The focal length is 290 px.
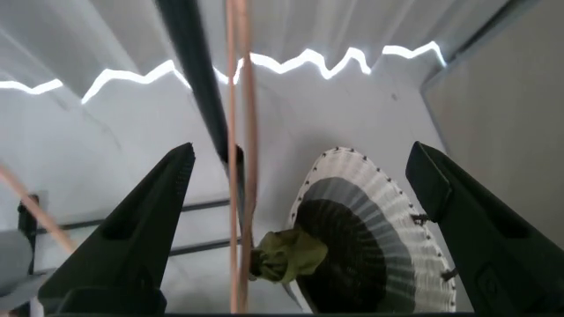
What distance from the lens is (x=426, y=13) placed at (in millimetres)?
1054

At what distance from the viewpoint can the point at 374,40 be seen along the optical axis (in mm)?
1149

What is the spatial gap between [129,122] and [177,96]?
0.694 ft

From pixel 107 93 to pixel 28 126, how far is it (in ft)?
0.993

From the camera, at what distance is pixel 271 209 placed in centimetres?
105.7

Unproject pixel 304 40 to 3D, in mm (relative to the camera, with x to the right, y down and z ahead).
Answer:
(92, -469, 1116)

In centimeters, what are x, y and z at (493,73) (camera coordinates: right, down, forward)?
(73.1, -29.6, 97.0)

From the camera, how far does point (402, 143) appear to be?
1.191 meters

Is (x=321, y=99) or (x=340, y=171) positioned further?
(x=321, y=99)

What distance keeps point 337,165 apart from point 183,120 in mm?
686

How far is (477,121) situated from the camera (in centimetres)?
105.0

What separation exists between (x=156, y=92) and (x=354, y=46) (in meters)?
0.838

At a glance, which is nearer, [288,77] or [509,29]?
[509,29]

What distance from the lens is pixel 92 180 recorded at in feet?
3.356

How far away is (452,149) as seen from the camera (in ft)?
3.841

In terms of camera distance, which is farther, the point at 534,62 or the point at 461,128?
the point at 461,128

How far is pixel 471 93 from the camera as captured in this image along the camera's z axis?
1.057 m

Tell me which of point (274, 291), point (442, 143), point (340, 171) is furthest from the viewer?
point (442, 143)

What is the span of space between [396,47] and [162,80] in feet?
3.325

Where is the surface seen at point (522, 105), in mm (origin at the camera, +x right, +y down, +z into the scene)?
(770, -172, 897)

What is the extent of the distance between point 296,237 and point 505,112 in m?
0.889

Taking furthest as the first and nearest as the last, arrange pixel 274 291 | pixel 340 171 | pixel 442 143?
pixel 442 143 > pixel 274 291 > pixel 340 171

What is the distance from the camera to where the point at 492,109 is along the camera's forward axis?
991 mm
